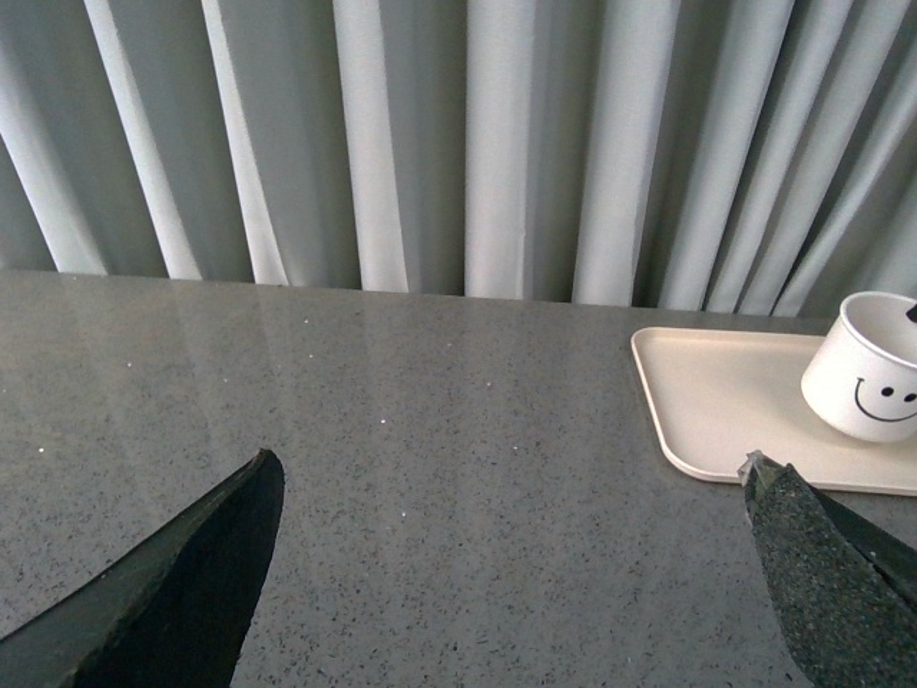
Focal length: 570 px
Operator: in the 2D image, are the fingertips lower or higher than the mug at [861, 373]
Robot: lower
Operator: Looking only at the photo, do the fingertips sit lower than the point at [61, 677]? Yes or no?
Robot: no
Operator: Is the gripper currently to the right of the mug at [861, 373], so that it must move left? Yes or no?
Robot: no
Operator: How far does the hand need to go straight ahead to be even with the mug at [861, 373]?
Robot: 0.268 meters
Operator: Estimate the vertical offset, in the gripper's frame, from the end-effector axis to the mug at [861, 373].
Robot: down: 0.147 meters
